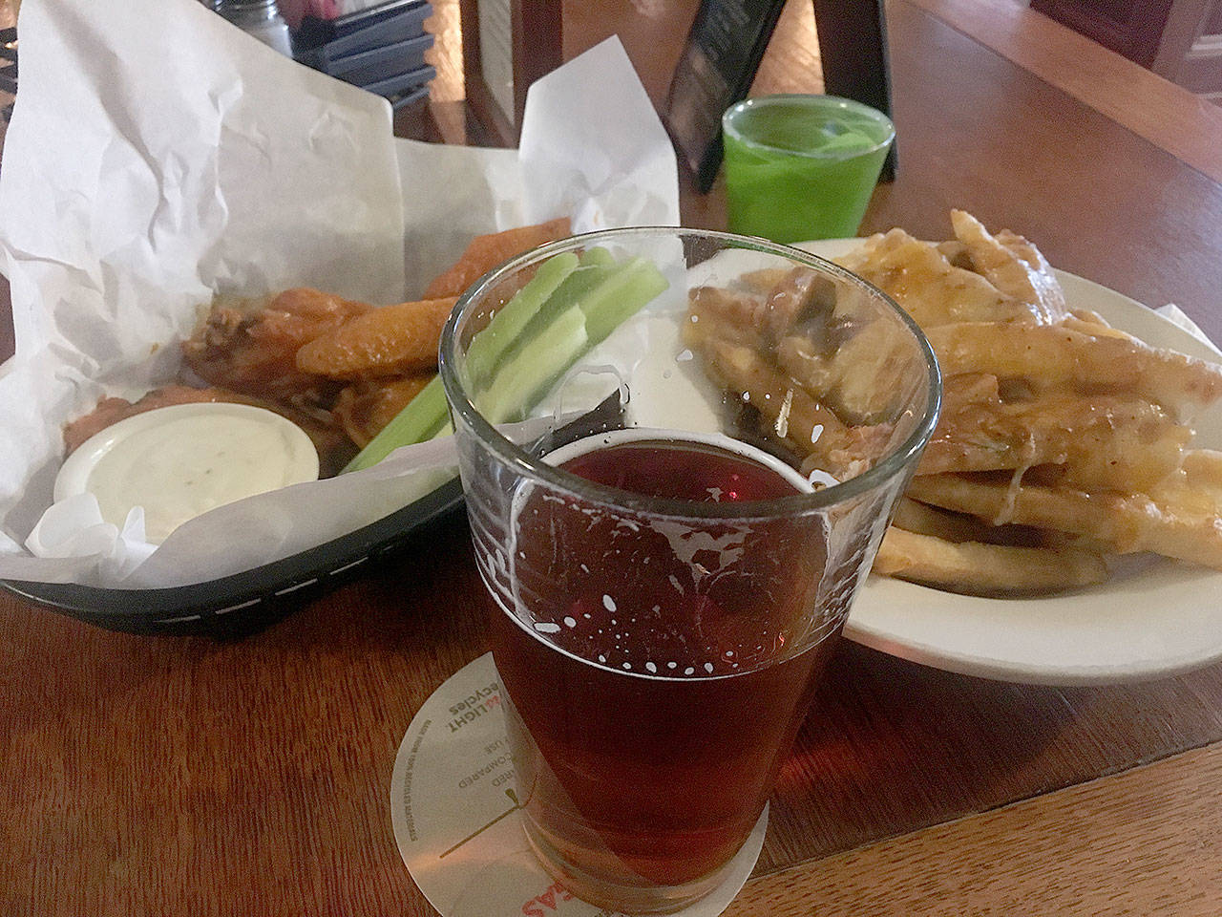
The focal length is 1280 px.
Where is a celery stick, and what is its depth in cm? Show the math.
Location: (531, 344)
Endpoints: (345, 468), (645, 258)
Apparent span = sqrt((645 - 345)**2 + (468 - 258)**2) = 366 px
Physical span ~ 9.3 cm
Distance from the camera = focal length * physical span / apparent span = 1280 * 9.3 / 366 = 32.5 cm
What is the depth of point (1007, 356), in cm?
37.7
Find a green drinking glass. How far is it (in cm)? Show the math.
Location: (802, 165)
Endpoints: (726, 190), (895, 135)
Apparent span = sqrt((895 - 726)**2 + (190 - 135)**2) = 178 px
Physical span ~ 7.6 cm
Distance from the camera = focal length * physical span / apparent span = 1280 * 7.6 / 178 = 54.7 cm
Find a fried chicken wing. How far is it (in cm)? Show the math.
Location: (265, 341)
Endpoints: (192, 368), (368, 305)
Apparent span = sqrt((368 - 192)**2 + (368 - 305)**2) = 187 px
Physical span ~ 6.8 cm
Distance from the camera = focal length * physical span / apparent span = 1280 * 6.8 / 187 = 46.5 cm
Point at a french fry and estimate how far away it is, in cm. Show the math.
Location: (1061, 440)
Endpoints: (934, 436), (1188, 440)
Apparent span = sqrt((1188 - 934)**2 + (440 - 436)**2) = 254 px
Physical span ~ 7.2 cm
Distance from the camera = focal length * physical span / apparent span = 1280 * 7.2 / 254 = 36.3 cm
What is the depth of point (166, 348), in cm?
47.1
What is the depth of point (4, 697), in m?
0.359
